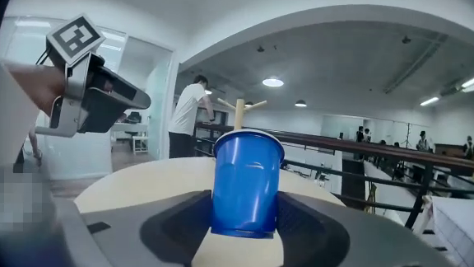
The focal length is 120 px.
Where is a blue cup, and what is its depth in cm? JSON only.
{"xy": [245, 183], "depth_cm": 10.0}
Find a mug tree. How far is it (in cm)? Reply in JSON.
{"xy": [240, 112], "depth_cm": 34.5}
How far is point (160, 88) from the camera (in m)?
2.047
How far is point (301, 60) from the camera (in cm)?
336.5
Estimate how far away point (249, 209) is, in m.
0.092
